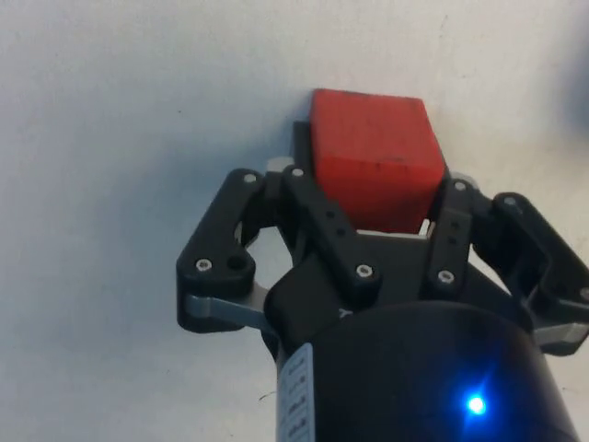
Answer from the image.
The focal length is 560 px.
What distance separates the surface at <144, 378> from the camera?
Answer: 39.6 centimeters
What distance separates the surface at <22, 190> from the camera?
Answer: 27.8 centimeters
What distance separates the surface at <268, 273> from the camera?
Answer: 32.5 centimeters
